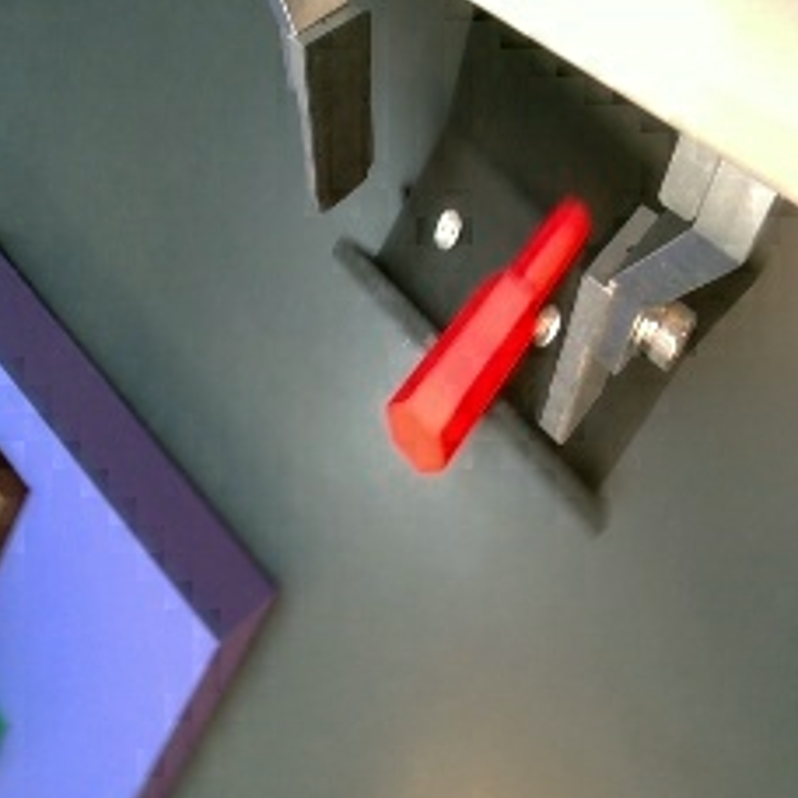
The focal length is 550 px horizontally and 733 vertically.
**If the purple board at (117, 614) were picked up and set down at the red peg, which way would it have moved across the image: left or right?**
right

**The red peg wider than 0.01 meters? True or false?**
True

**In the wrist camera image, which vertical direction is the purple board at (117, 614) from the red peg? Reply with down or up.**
down

